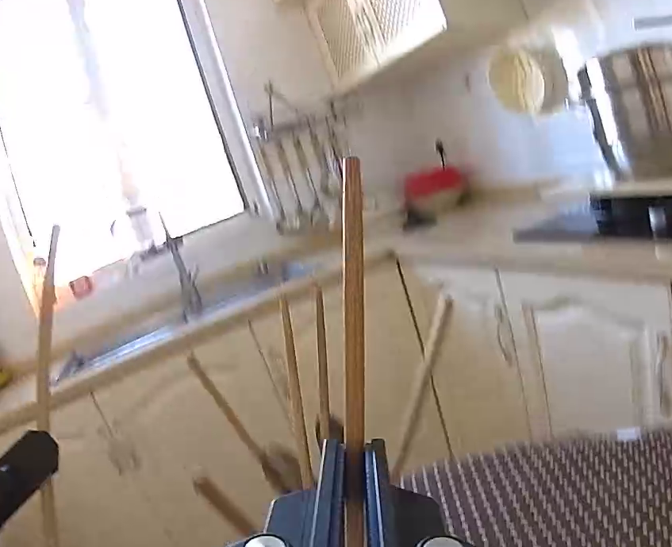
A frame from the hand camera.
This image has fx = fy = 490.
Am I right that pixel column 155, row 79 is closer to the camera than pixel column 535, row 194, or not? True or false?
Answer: false
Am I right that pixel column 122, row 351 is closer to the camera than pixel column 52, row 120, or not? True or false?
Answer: true
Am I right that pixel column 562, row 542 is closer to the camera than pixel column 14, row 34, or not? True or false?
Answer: true
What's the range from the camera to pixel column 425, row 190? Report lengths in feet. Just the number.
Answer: 5.8
